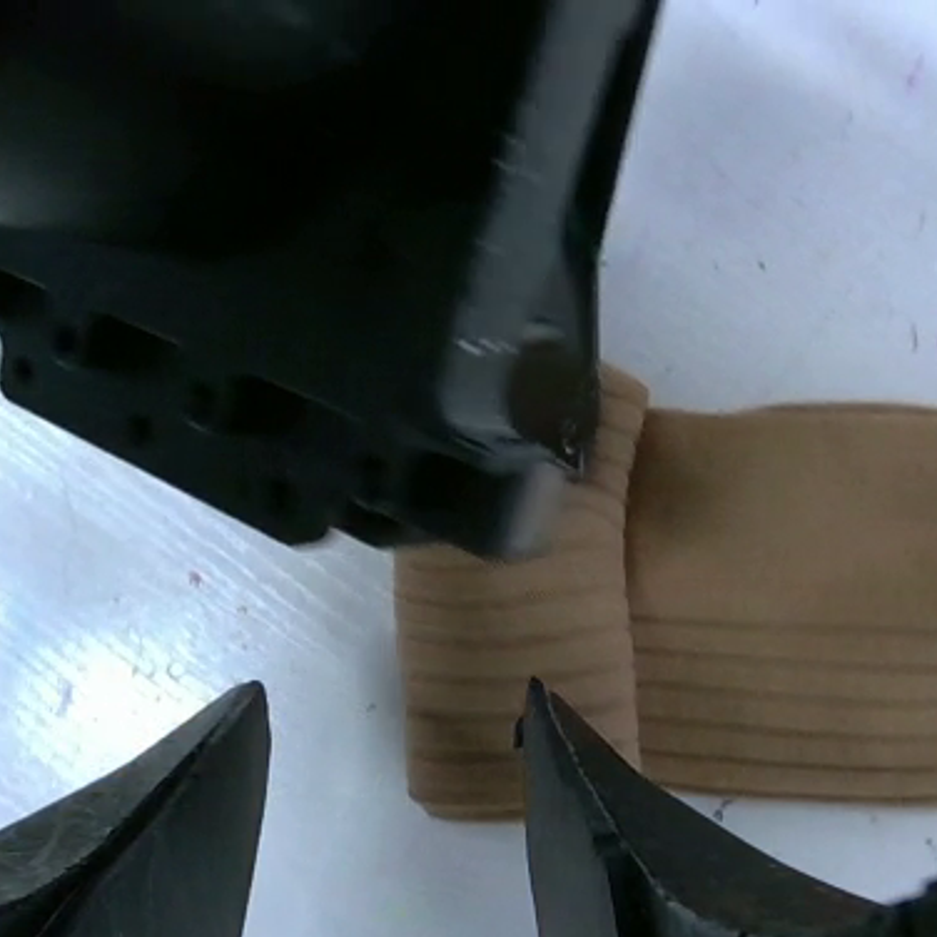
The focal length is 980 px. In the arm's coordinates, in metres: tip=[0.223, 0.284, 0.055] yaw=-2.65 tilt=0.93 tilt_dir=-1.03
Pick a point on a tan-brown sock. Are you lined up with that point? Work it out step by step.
Tan-brown sock: at (482, 624)
Where the gripper would land if it went straight down: (408, 702)
Gap right in the picture ≈ 0.013 m
Gap up in the picture ≈ 0.014 m
Picture right, in the arm's axes = (cos(yaw), sin(yaw)) = (cos(-2.65), sin(-2.65)) = (-0.882, -0.472)
Picture up, in the arm's axes = (-sin(yaw), cos(yaw)) = (0.472, -0.882)
Move = gap right × picture right + gap up × picture up = 0.013 × (-0.882, -0.472) + 0.014 × (0.472, -0.882) = (-0.005, -0.018) m
Target = tip + move = (0.223, 0.284) + (-0.005, -0.018) = (0.218, 0.266) m
Distance to move = √((-0.005)² + (-0.018)²) = 0.019 m
Lined up (within 0.02 m)? 0.019 < 0.02, so yes
